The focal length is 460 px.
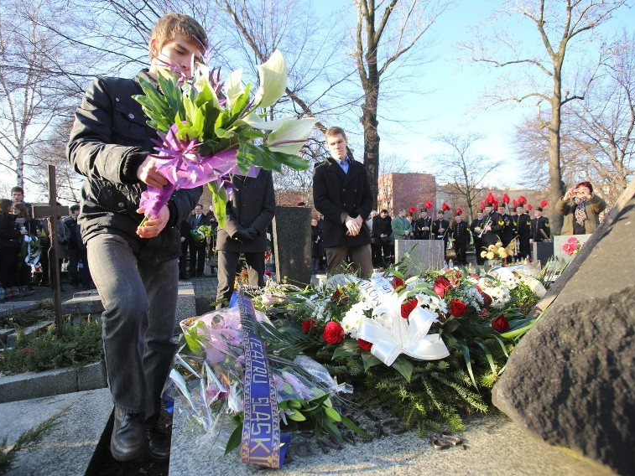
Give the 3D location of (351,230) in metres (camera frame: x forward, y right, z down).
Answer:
(4.71, 0.34, -0.08)

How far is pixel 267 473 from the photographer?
153 cm

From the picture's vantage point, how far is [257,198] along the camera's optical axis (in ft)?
17.1

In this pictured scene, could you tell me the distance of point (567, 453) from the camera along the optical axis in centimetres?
142

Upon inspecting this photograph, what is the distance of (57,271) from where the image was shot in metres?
4.37

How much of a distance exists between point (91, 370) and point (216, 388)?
6.61 ft

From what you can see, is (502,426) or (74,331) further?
(74,331)

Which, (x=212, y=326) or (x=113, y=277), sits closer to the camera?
(x=113, y=277)

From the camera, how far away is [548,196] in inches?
1353

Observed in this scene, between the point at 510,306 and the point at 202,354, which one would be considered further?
the point at 510,306

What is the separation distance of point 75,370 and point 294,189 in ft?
74.2

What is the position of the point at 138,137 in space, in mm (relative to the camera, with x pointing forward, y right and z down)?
(2225, -858, -485)

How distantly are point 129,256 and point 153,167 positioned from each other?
0.66m

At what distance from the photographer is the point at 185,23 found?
2165 millimetres

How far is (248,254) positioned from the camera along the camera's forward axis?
5.12 m

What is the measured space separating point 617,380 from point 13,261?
10.1 meters

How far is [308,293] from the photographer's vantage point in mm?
3232

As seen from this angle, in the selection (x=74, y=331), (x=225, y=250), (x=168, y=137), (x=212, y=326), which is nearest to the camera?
(x=168, y=137)

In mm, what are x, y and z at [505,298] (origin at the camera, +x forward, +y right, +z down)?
(2694, 1093, 354)

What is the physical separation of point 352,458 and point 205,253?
38.1ft

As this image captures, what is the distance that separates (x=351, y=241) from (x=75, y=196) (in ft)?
80.7

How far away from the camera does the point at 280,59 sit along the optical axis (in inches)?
60.6

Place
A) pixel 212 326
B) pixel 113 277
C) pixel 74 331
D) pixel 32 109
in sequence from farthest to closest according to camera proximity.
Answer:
pixel 32 109 → pixel 74 331 → pixel 212 326 → pixel 113 277
